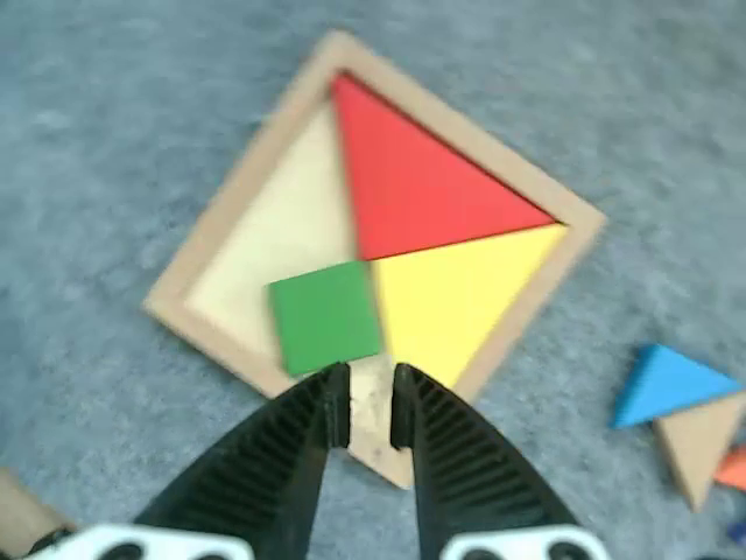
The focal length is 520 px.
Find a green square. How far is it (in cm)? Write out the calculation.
Location: (328, 316)
Opposite edges: (275, 331), (376, 304)
Size in pixels = sqrt((376 - 275)^2 + (331 - 304)^2) = 105 px
Actual size ≈ 3.7 cm
Depth = focal length * actual size / size in pixels = 520 * 3.7 / 105 = 18.3 cm
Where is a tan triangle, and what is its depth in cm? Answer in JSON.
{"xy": [699, 441], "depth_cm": 18.2}
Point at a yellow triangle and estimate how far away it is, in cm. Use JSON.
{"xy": [461, 308], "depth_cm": 18.6}
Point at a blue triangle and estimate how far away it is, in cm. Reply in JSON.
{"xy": [667, 378], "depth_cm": 18.3}
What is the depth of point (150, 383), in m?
0.202
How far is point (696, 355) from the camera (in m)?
0.191
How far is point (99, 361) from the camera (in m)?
0.203
